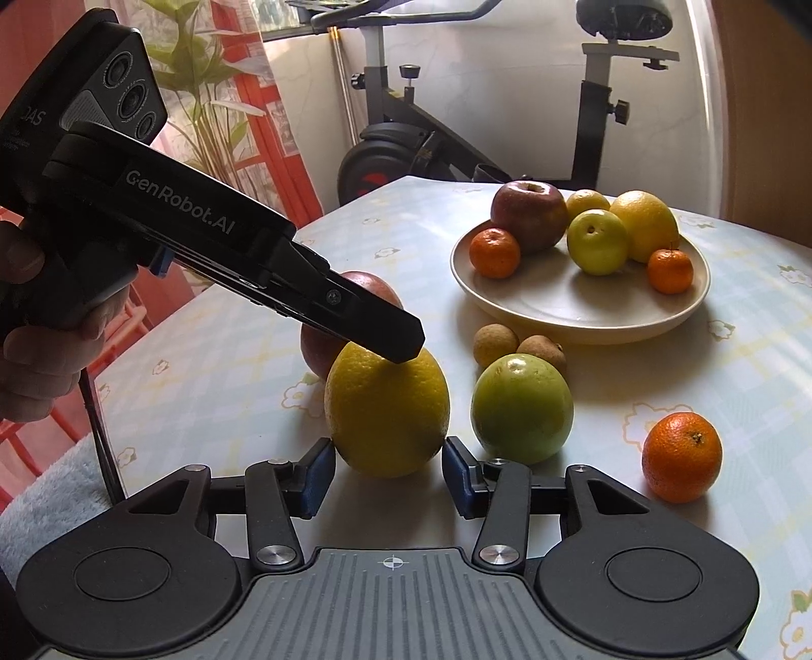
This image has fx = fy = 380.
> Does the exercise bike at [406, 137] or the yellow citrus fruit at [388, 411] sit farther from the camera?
the exercise bike
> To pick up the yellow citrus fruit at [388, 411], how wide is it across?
4.6 cm
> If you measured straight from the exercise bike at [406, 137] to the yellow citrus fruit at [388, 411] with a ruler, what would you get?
96.0 cm
